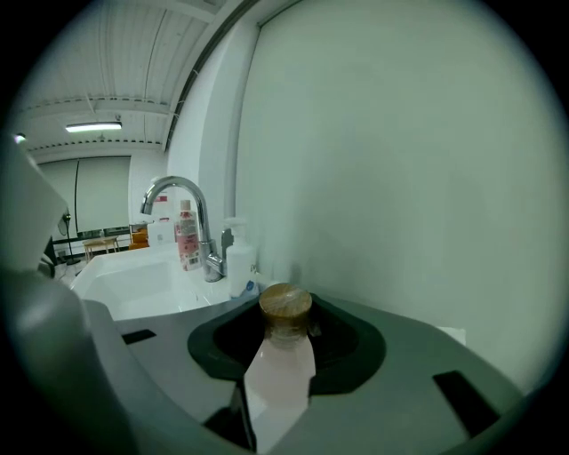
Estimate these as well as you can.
The point at x=337, y=120 appears at a camera distance of 11.1 in.
Looking through the camera, the point at x=223, y=257 is about 11.3 in away.
The camera is separated from the point at x=404, y=256 by 8.8 in.
The estimated distance from the point at x=405, y=270 to the point at x=384, y=144 is 10.8 in.
The point at x=275, y=132 lies at roughly 16.5 in from the camera.
From the look of it, the point at x=384, y=144 is 8.9 in from the camera.
Of the point at x=405, y=270 and the point at x=226, y=283, the one with the larger depth is the point at x=226, y=283.
In the real scene, the point at x=226, y=283 and the point at x=404, y=256 are separated by 16.3 in, point to point.
